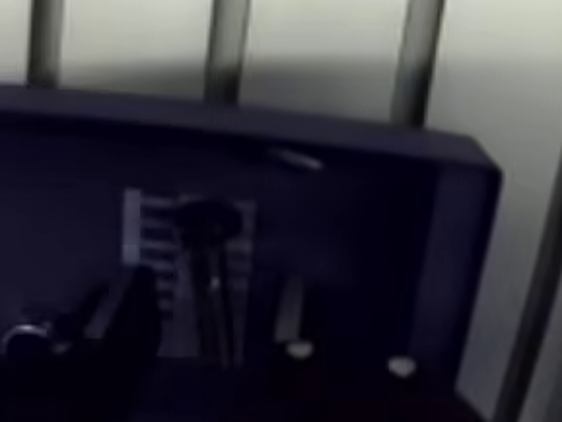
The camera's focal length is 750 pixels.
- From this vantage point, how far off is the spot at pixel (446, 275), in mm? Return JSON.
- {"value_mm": 180}
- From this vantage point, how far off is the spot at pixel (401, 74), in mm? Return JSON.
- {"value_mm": 197}
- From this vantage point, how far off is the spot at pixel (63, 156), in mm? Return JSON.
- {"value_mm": 195}
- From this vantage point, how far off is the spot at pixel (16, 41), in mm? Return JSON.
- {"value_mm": 190}
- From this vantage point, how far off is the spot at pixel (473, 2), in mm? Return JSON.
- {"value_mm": 184}
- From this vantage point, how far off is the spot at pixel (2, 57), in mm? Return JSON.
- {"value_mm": 192}
